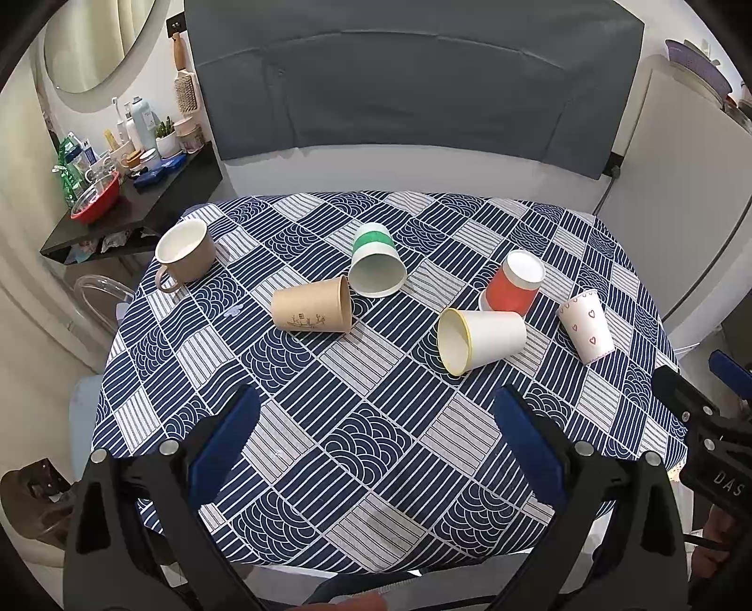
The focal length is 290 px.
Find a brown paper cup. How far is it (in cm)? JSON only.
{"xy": [317, 306], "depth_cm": 30.8}
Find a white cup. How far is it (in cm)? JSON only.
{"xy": [471, 338], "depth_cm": 27.2}
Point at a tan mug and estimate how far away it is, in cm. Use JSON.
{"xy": [191, 259], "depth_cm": 35.7}
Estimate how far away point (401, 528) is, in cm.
22.2
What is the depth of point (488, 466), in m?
0.257
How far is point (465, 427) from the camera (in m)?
0.283
